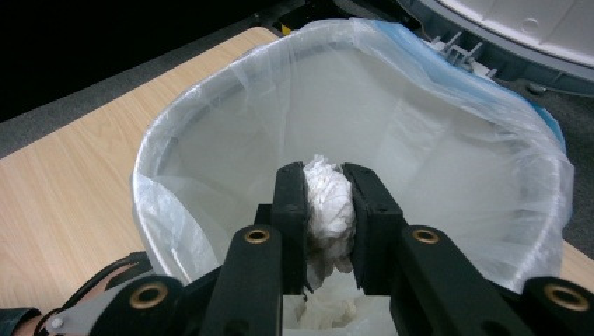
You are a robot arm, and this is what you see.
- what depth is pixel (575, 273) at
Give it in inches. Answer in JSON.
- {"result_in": 14.2}
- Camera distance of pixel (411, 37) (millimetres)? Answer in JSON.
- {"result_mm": 198}
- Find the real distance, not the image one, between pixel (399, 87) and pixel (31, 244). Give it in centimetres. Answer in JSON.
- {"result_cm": 47.1}
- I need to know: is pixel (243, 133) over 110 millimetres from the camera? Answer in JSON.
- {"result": true}
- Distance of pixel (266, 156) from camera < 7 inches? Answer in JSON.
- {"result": false}
